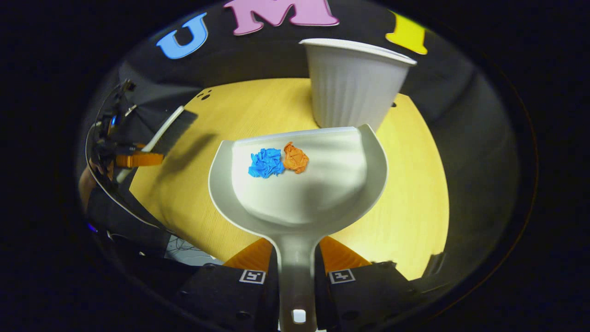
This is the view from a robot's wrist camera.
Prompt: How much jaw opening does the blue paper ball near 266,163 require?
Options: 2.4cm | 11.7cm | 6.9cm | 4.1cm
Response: 4.1cm

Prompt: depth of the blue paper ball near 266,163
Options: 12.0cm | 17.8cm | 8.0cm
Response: 17.8cm

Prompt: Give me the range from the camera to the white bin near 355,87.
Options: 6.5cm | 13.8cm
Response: 13.8cm

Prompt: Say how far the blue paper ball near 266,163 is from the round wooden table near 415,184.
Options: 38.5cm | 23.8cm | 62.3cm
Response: 23.8cm

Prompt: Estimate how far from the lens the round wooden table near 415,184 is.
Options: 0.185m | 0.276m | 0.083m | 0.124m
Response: 0.185m

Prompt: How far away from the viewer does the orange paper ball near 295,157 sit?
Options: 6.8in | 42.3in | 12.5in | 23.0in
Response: 6.8in

